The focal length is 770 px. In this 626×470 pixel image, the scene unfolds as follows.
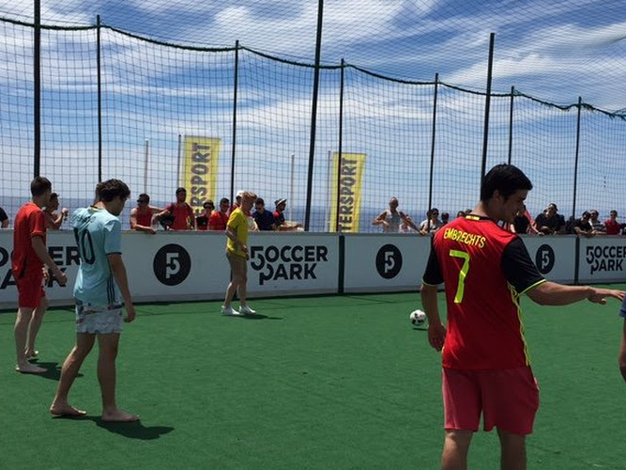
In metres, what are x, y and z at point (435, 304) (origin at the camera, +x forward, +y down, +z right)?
(4.12, 0.37, 0.65)

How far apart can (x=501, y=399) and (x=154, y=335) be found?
22.1ft

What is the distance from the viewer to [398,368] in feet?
25.6

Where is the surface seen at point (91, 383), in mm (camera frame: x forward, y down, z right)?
(6858, 1318, -1974)

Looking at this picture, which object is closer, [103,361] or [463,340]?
[463,340]

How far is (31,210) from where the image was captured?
279 inches

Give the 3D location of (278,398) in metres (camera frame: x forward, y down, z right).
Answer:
(6.47, 1.37, -0.29)

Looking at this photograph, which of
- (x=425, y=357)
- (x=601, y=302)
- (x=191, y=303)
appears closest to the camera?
(x=601, y=302)

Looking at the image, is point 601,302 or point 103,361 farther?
point 103,361

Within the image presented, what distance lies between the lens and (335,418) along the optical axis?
5853 millimetres

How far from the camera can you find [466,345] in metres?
3.65

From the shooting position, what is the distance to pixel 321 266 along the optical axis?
15.1 metres

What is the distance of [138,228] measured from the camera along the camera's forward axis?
42.6 ft

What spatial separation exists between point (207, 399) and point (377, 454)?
1869 mm

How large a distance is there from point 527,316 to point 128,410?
8.10 metres

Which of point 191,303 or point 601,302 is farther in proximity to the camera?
point 191,303

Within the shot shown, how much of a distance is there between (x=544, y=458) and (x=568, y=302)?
2.04 meters

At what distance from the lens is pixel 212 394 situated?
657 cm

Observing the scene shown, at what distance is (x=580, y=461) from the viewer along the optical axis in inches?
197

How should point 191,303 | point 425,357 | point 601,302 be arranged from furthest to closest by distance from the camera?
point 191,303 → point 425,357 → point 601,302

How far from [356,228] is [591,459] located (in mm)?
12435

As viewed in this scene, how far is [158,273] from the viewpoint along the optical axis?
13131 millimetres

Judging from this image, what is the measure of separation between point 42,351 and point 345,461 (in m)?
4.82
